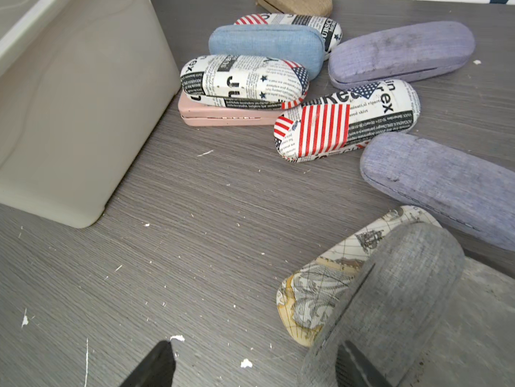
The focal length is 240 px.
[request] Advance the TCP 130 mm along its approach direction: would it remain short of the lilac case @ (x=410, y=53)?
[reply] Yes.
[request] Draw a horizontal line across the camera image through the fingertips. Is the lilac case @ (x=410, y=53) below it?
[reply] No.
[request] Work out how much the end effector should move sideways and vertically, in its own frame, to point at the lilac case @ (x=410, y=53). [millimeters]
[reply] Right 169 mm, then up 115 mm.
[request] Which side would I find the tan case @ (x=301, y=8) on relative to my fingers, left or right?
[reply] Right.
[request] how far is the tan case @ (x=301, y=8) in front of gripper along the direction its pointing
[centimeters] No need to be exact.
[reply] 38 cm.
